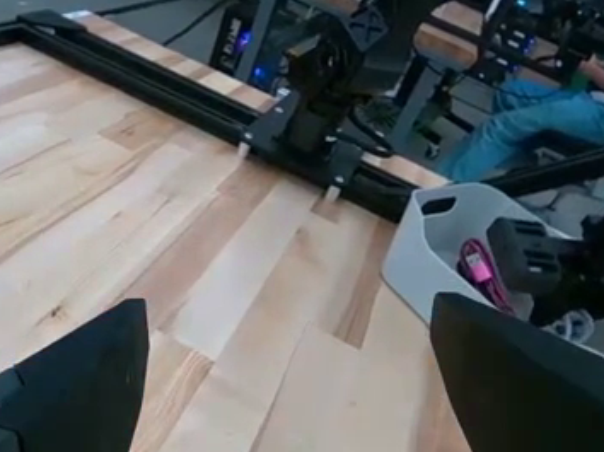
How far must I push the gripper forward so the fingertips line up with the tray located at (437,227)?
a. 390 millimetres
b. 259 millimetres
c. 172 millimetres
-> a
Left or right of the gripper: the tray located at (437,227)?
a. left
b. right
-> b
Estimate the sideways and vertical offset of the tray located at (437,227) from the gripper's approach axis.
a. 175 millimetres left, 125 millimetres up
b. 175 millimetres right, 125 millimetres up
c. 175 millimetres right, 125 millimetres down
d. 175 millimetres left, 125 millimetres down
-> c
